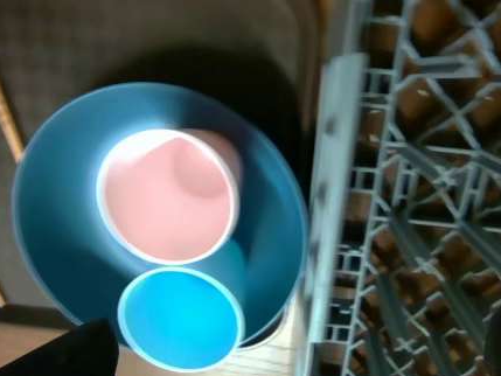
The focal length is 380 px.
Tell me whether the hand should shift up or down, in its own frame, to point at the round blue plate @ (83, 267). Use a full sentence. To aim directly at the round blue plate @ (83, 267), the end effector must shift, in its own frame, down.
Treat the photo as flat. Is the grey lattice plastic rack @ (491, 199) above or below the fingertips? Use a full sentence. In the photo, the grey lattice plastic rack @ (491, 199) is above the fingertips.
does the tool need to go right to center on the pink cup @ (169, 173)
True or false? false
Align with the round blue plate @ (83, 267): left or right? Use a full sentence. With the gripper as reference, the round blue plate @ (83, 267) sits to the left.
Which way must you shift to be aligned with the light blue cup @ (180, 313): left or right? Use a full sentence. The lateral correction needed for the light blue cup @ (180, 313) is to the left.
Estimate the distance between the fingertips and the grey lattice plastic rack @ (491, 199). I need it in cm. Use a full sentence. From the fingertips, the distance to the grey lattice plastic rack comes to 24.1 centimetres.
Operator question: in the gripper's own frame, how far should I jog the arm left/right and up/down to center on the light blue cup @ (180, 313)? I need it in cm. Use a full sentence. To center the light blue cup @ (180, 313) on the tool axis, the gripper moves 8.1 centimetres left and 11.1 centimetres down.
